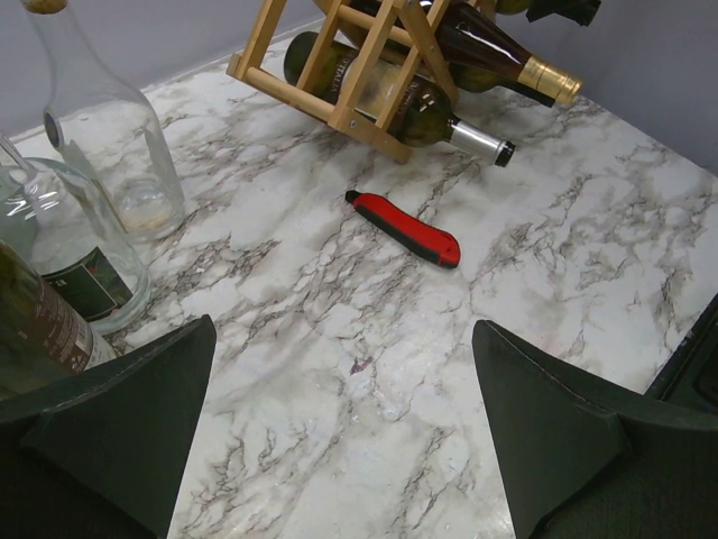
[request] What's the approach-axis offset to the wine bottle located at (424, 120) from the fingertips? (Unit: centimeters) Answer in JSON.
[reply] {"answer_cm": 36.6}
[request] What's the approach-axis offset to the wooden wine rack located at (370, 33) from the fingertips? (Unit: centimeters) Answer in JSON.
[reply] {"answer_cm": 29.7}
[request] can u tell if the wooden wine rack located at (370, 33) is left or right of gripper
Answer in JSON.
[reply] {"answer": "right"}
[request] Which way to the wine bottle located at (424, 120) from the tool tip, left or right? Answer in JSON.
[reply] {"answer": "right"}
